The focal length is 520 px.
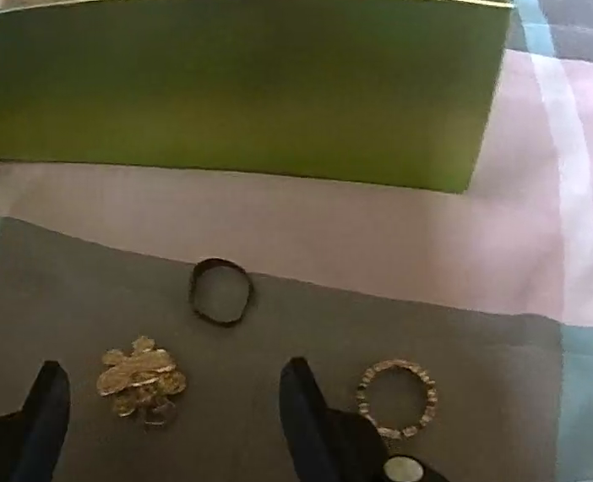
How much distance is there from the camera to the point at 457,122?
145 millimetres

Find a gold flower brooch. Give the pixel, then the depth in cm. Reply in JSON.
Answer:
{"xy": [142, 382], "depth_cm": 12.8}

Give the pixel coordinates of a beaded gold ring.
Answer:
[398,396]

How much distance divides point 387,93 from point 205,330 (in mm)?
85

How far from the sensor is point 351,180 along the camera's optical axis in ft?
0.567

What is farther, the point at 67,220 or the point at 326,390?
the point at 67,220

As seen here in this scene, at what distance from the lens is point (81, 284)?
0.156 metres

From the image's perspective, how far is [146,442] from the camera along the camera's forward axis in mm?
129

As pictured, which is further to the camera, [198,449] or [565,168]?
[565,168]

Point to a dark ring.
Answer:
(222, 293)

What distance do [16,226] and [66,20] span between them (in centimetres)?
8.2

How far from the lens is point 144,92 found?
0.493 feet

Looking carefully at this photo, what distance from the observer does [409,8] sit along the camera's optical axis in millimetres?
116

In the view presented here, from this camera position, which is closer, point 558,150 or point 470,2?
point 470,2

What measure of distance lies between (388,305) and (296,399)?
5.5 cm

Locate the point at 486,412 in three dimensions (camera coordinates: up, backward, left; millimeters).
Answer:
(-46, -131, -54)

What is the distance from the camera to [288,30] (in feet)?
0.414

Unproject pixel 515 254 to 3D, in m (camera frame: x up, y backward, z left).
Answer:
(-0.004, -0.158, -0.071)

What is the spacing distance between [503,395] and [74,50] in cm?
15.8

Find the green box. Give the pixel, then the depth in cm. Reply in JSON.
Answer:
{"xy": [186, 95], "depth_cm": 15.0}

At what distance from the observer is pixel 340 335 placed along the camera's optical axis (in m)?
0.146
